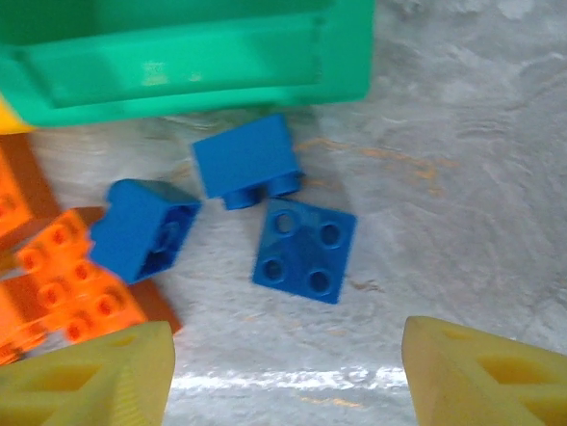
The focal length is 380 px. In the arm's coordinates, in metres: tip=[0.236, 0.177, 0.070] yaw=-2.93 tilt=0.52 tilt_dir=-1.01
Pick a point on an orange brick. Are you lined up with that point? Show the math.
Orange brick: pixel (16, 204)
Spot straight below the gripper: (308, 303)
Error right in the image ≈ -0.115 m
Error up in the image ≈ 0.036 m
Image right, in the arm's axes = (cos(yaw), sin(yaw)) = (cos(-2.93), sin(-2.93)) = (-0.978, -0.210)
Image up, in the arm's axes = (-sin(yaw), cos(yaw)) = (0.210, -0.978)
Move = error right · image right + error up · image up = -0.115 · (-0.978, -0.210) + 0.036 · (0.210, -0.978) = (0.120, -0.011) m
New position = tip + move = (0.236, 0.177) + (0.120, -0.011) = (0.356, 0.166) m
Length of the move = √(0.120² + (-0.011)²) = 0.121 m
Lined up (within 0.02 m)? 0.121 ≥ 0.02, so no
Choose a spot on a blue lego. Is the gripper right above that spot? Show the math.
Blue lego: pixel (305, 245)
Spot straight below the gripper: (308, 303)
Error right in the image ≈ 0.000 m
Error up in the image ≈ 0.019 m
Image right, in the arm's axes = (cos(yaw), sin(yaw)) = (cos(-2.93), sin(-2.93)) = (-0.978, -0.210)
Image up, in the arm's axes = (-sin(yaw), cos(yaw)) = (0.210, -0.978)
Move = error right · image right + error up · image up = 0.000 · (-0.978, -0.210) + 0.019 · (0.210, -0.978) = (0.004, -0.019) m
New position = tip + move = (0.236, 0.177) + (0.004, -0.019) = (0.240, 0.158) m
Length of the move = √(0.004² + (-0.019)²) = 0.019 m
Lined up (within 0.02 m)? 0.019 < 0.02, so yes
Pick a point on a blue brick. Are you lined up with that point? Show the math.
Blue brick: pixel (247, 158)
Spot straight below the gripper: (308, 303)
Error right in the image ≈ -0.017 m
Error up in the image ≈ 0.049 m
Image right, in the arm's axes = (cos(yaw), sin(yaw)) = (cos(-2.93), sin(-2.93)) = (-0.978, -0.210)
Image up, in the arm's axes = (-sin(yaw), cos(yaw)) = (0.210, -0.978)
Move = error right · image right + error up · image up = -0.017 · (-0.978, -0.210) + 0.049 · (0.210, -0.978) = (0.027, -0.044) m
New position = tip + move = (0.236, 0.177) + (0.027, -0.044) = (0.263, 0.133) m
Length of the move = √(0.027² + (-0.044)²) = 0.052 m
Lined up (within 0.02 m)? 0.052 ≥ 0.02, so no
